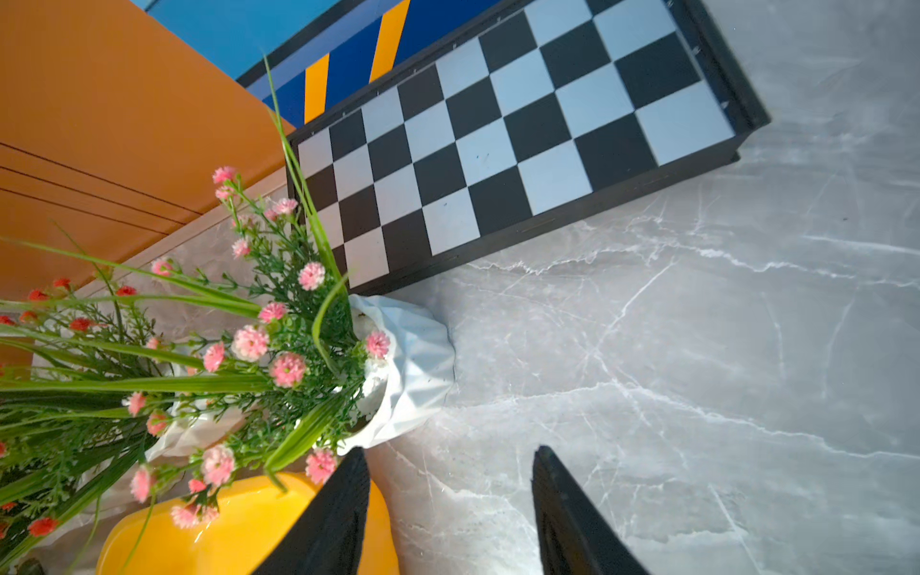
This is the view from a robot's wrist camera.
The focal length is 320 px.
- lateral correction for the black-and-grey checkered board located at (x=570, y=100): Right
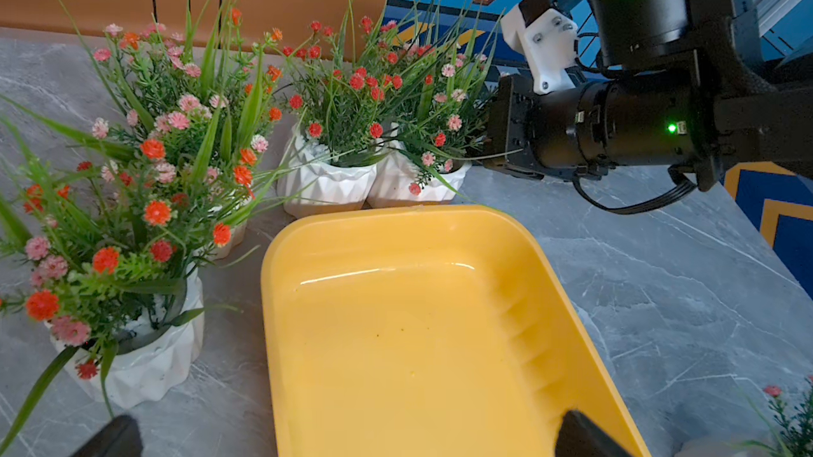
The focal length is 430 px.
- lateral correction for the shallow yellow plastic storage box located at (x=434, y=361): Right
